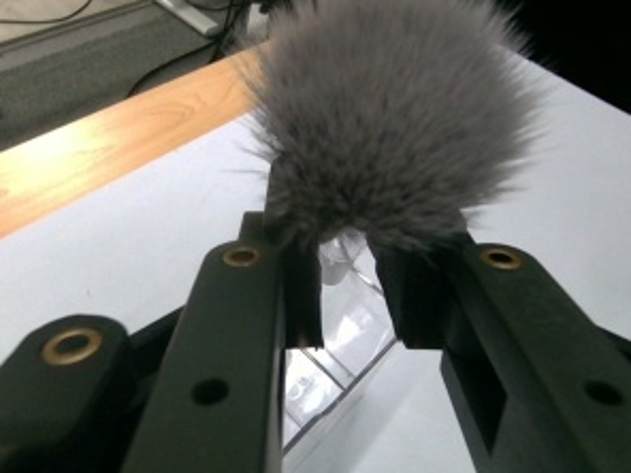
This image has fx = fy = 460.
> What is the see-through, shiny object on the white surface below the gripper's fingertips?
It looks like a clear plastic container.
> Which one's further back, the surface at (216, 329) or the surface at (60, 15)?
The surface at (60, 15).
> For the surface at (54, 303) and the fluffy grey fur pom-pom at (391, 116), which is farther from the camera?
The surface at (54, 303).
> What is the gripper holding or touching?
The gripper is holding a fluffy grey, furry ball-shaped object.
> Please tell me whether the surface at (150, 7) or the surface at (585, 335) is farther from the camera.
The surface at (150, 7).
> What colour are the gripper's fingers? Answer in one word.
Black
